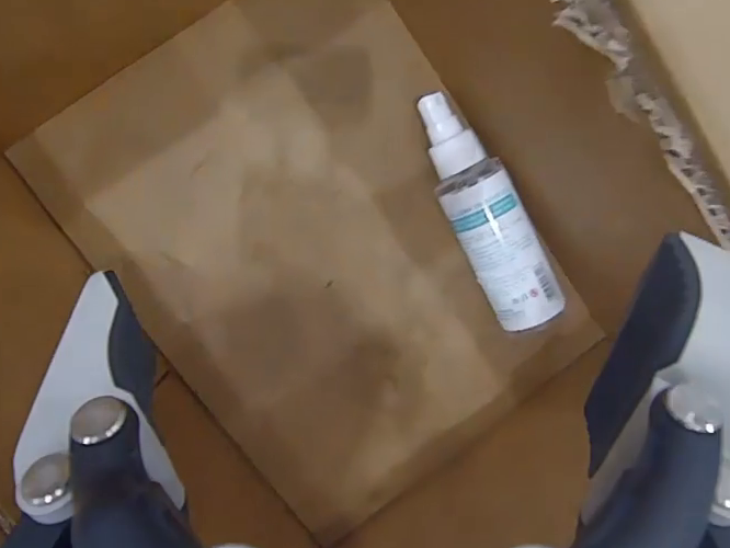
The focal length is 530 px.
To retreat from the brown corrugated cardboard box at [1, 107], should a gripper at the image's centre head left or right in the picture? Right.
Between the brown corrugated cardboard box at [1, 107] and the image centre, which has the larger pixel x-coordinate, the centre or the object? The centre.
